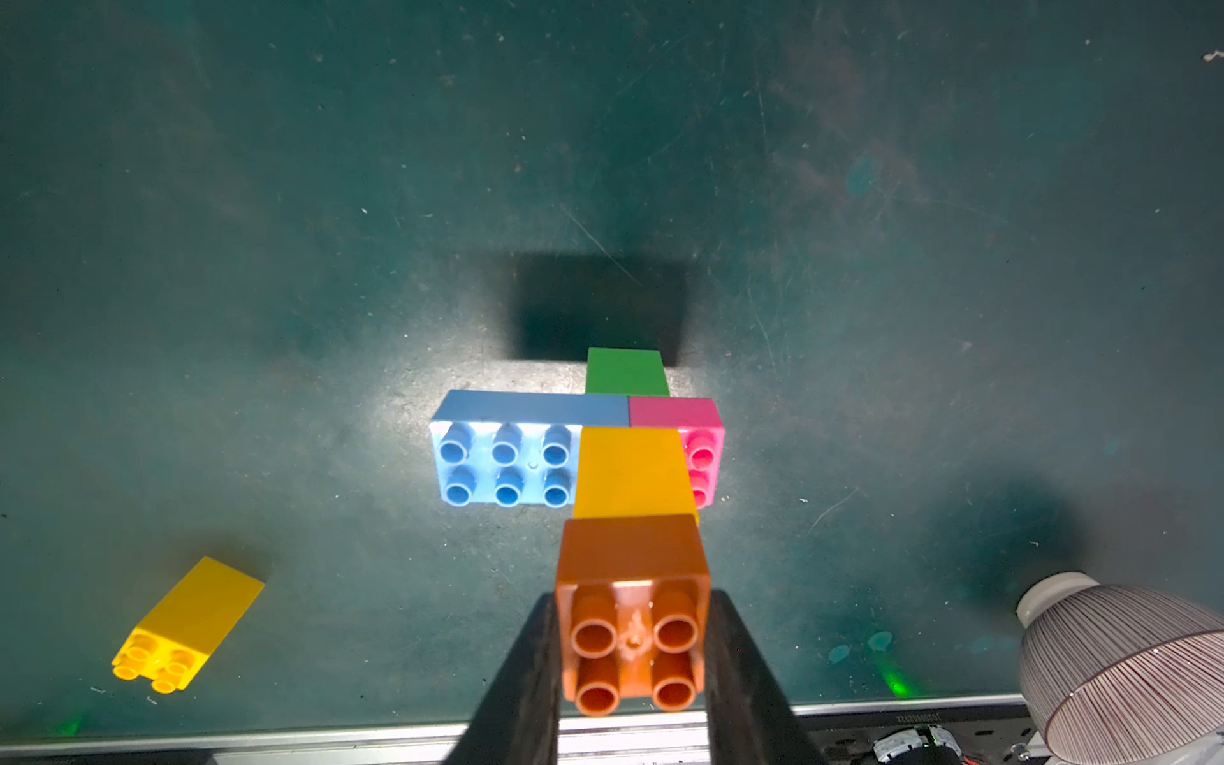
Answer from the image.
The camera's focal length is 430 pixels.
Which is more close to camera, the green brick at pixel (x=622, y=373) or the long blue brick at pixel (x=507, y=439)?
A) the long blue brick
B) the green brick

A

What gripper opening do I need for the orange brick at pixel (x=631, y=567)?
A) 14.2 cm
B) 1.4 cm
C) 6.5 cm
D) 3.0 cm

D

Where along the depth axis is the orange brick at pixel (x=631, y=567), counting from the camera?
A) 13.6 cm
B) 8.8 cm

B

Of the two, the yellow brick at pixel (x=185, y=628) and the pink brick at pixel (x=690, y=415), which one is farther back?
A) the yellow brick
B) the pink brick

A

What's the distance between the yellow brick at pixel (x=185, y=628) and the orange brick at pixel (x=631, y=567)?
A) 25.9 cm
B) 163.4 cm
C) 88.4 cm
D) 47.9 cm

A

